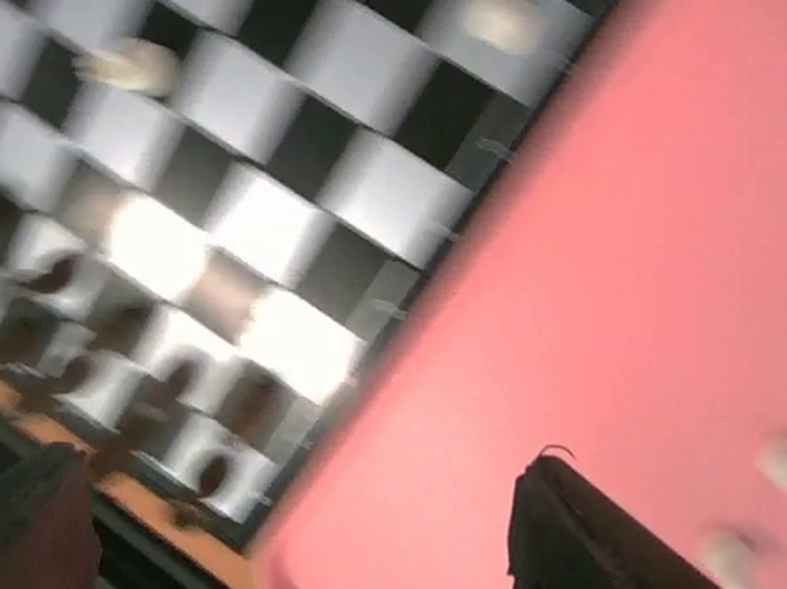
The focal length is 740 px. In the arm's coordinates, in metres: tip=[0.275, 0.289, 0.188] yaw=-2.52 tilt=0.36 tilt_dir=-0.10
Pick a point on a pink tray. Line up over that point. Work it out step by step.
Pink tray: pixel (650, 296)
Where the gripper would land: (444, 236)
Error right in the picture ≈ 0.067 m
Error up in the picture ≈ -0.018 m
Picture right, in the arm's axes = (cos(yaw), sin(yaw)) = (cos(-2.52), sin(-2.52)) = (-0.813, -0.582)
Picture up, in the arm's axes = (-sin(yaw), cos(yaw)) = (0.582, -0.813)
Move = error right * picture right + error up * picture up = 0.067 * (-0.813, -0.582) + (-0.018) * (0.582, -0.813) = (-0.065, -0.024) m
New position = tip + move = (0.275, 0.289) + (-0.065, -0.024) = (0.210, 0.265) m
Length of the move = sqrt((-0.065)^2 + (-0.024)^2) = 0.069 m
Lined up to begin with (within 0.02 m)? 0.069 >= 0.02, so no
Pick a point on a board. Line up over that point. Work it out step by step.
Board: pixel (362, 19)
Where the gripper would land: (444, 236)
Error right in the picture ≈ -0.029 m
Error up in the picture ≈ 0.070 m
Picture right, in the arm's axes = (cos(yaw), sin(yaw)) = (cos(-2.52), sin(-2.52)) = (-0.813, -0.582)
Picture up, in the arm's axes = (-sin(yaw), cos(yaw)) = (0.582, -0.813)
Move = error right * picture right + error up * picture up = -0.029 * (-0.813, -0.582) + 0.070 * (0.582, -0.813) = (0.064, -0.040) m
New position = tip + move = (0.275, 0.289) + (0.064, -0.040) = (0.339, 0.249) m
Length of the move = sqrt(0.064^2 + (-0.040)^2) = 0.075 m
Lined up to begin with (within 0.02 m)? 0.075 >= 0.02, so no
